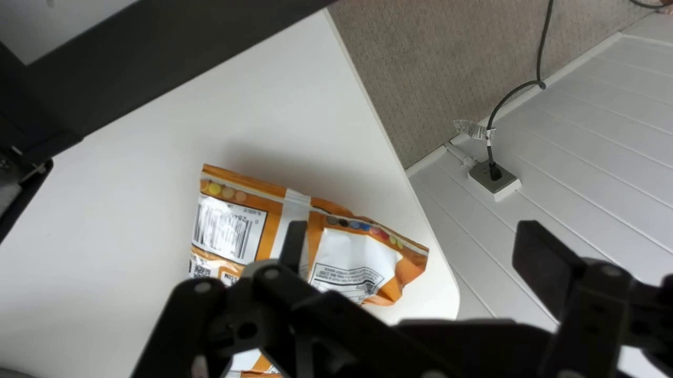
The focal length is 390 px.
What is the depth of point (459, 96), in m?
1.111
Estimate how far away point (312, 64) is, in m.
0.185
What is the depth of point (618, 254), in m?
0.768
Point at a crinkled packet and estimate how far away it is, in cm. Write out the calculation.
Pixel: (360, 260)
Edge pixels: (196, 220), (421, 272)
Size in the image = √((421 − 196)² + (272 − 220)²) = 231 px
True size ≈ 12.9 cm
Distance from the camera = focal length × true size / size in the image = 390 × 12.9 / 231 = 21.8 cm
